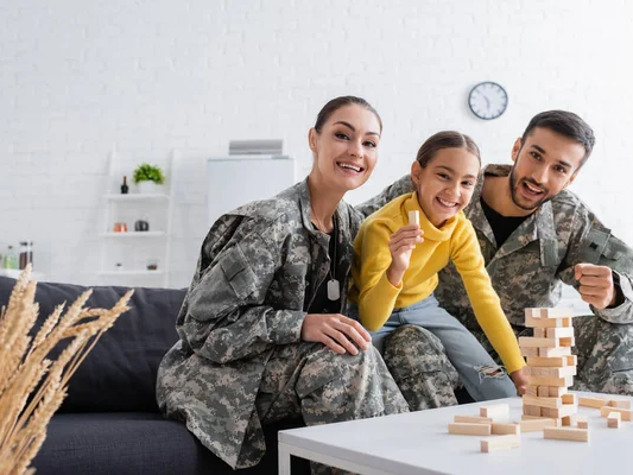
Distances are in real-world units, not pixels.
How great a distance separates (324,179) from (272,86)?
4220 millimetres

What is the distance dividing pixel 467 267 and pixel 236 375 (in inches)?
29.7

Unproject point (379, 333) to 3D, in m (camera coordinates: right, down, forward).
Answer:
(0.18, 0.27, 2.19)

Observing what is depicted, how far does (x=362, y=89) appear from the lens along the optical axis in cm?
613

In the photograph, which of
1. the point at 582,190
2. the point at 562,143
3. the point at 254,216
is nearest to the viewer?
the point at 254,216

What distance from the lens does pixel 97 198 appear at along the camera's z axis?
6235mm

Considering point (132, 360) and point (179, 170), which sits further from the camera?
point (179, 170)

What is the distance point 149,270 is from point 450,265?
3.90 meters

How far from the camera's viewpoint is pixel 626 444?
4.04 feet

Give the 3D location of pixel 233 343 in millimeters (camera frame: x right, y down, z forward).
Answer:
(-196, 251, 1803)

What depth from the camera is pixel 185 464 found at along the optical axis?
1707 mm

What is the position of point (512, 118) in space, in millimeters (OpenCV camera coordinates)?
(1548, -943, 5987)

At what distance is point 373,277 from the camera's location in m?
2.02

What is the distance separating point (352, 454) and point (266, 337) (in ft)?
2.02

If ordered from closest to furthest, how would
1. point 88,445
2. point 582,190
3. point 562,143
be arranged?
point 88,445 → point 562,143 → point 582,190

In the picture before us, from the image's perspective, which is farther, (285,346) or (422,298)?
(422,298)

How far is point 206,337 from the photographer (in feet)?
6.12

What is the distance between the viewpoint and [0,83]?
6353 millimetres

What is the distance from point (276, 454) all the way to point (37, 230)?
4924 mm

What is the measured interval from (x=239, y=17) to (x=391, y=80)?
1.35 metres

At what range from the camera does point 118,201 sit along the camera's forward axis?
6.24 meters

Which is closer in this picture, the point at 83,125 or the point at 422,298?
the point at 422,298

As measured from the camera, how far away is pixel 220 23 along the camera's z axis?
20.5ft
